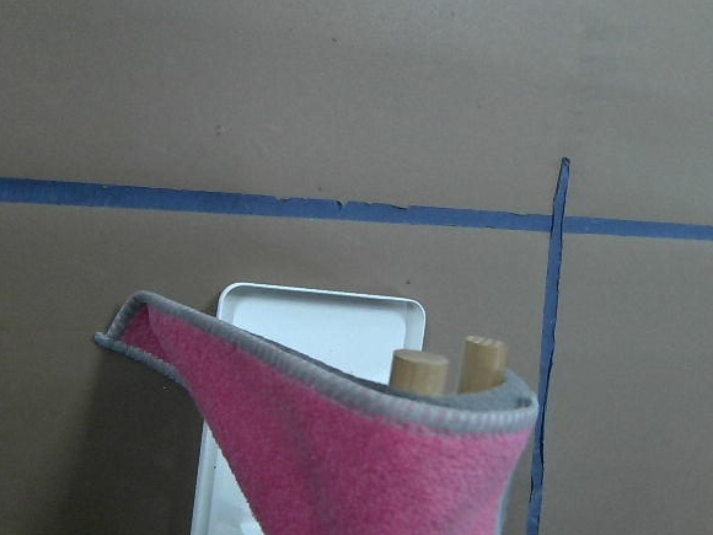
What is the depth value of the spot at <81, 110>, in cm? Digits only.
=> 23.7
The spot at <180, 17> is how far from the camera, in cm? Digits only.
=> 24.7
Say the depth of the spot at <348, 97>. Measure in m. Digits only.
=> 0.279
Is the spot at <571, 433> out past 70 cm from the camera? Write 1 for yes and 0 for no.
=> 0
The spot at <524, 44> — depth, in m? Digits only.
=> 0.312
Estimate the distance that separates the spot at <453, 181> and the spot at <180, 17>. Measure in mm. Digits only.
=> 152
